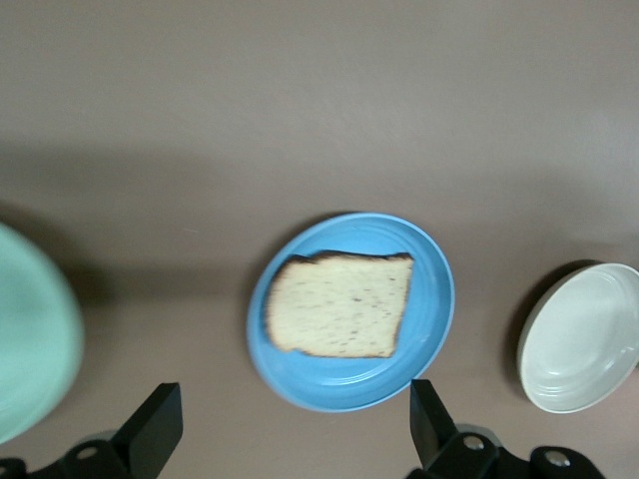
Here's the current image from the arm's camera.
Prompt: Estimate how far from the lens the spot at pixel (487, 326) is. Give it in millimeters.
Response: 438

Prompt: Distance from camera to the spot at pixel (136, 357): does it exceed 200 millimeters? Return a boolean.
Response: True

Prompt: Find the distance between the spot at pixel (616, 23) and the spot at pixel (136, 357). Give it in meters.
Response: 0.555

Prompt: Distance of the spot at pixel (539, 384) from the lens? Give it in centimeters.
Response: 47.4

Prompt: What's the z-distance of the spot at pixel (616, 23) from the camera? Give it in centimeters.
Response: 38.3

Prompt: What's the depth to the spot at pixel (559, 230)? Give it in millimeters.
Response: 431

